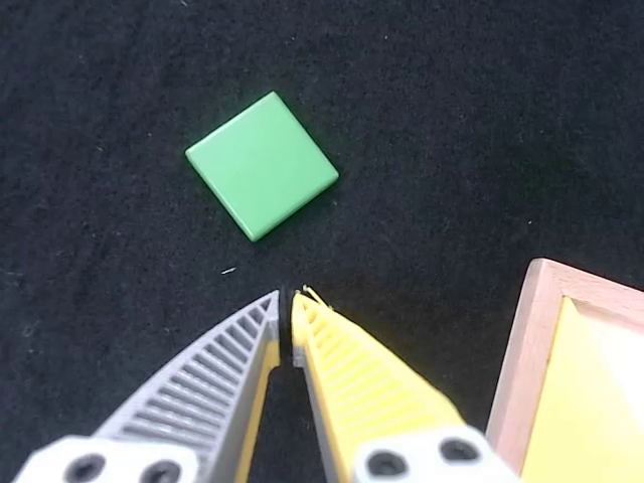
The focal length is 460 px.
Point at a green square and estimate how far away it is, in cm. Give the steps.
Position in the image: (263, 164)
Edges: (228, 121), (297, 210)
Span in the image = sqrt((297 - 228)^2 + (210 - 121)^2) = 113 px
Physical span ≈ 3.5 cm
Depth = focal length * physical span / span in the image = 460 * 3.5 / 113 = 14.2 cm
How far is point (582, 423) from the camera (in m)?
0.149
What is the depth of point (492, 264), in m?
0.155
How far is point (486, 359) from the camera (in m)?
0.151
